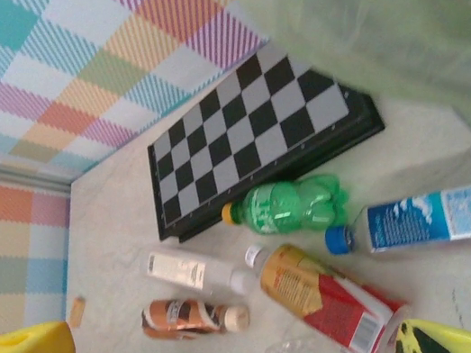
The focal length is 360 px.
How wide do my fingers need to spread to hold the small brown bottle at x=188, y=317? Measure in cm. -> 4.9 centimetres.
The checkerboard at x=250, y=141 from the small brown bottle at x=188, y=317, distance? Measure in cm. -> 24.8 centimetres.
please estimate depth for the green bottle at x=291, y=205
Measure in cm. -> 38.4 centimetres.
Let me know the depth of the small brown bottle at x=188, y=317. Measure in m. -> 0.475 metres.
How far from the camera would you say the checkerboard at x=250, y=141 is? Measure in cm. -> 46.0 centimetres.
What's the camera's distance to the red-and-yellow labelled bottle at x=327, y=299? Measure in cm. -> 32.7 centimetres.
